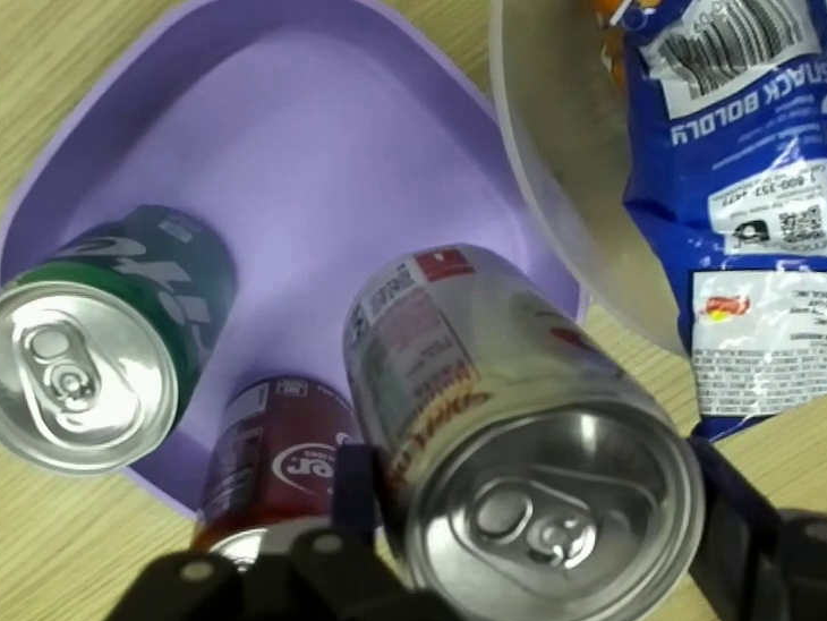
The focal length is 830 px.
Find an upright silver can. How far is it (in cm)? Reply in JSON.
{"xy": [509, 442], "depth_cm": 13.7}
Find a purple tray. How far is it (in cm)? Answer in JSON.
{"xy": [318, 146], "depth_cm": 29.3}
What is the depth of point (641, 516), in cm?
14.2
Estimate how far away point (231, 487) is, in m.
0.253
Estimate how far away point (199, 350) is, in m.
0.235
